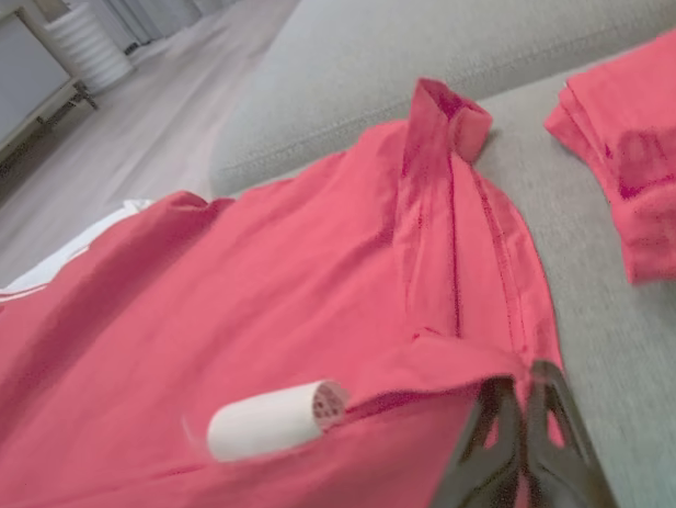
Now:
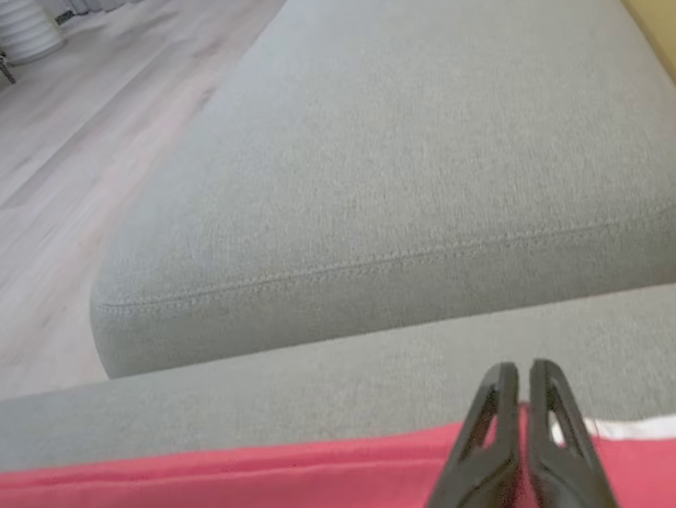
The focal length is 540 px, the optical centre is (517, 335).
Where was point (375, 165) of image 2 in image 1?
[419, 24]
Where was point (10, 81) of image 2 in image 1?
[94, 108]
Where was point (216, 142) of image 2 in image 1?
[289, 48]
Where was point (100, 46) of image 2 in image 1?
[166, 66]
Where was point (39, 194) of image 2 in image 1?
[137, 188]
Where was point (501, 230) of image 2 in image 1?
[527, 46]
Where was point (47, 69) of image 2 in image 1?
[124, 93]
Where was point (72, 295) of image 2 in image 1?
hidden
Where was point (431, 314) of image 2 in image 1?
hidden
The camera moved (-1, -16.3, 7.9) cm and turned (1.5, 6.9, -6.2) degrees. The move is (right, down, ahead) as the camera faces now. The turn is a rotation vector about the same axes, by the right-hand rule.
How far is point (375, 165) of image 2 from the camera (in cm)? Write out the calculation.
Same point in image 1: (419, 24)
Lens distortion: small
Corrected for the turn = (419, 24) rotated by (-1.5, -6.9, 6.2) degrees = (386, 23)
Disparity in y = 23 - 165 = -142 px
Pixels from centre = 23 - 335 = -312 px
Depth = (focal length · move down - pixels from centre · move ahead) / disparity = (540 · (-16.3) - (-312) · 7.9) / (-142) = (-8802 - (-2464.8)) / (-142) = -6337.2 / (-142) = 44.6 cm
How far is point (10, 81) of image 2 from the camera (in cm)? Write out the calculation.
Same point in image 1: (94, 108)
Lens distortion: too large to triangulate
Depth by eye ≈ 222.0 cm
